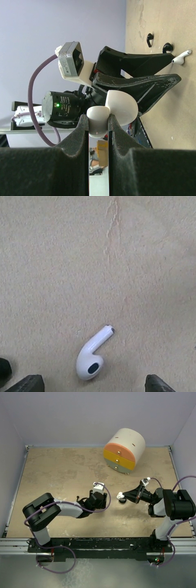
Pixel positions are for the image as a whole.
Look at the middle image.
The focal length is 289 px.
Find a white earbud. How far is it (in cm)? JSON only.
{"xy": [91, 353], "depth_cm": 15.5}
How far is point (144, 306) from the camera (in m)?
0.169
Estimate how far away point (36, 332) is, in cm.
15.6
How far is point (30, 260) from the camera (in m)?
0.159
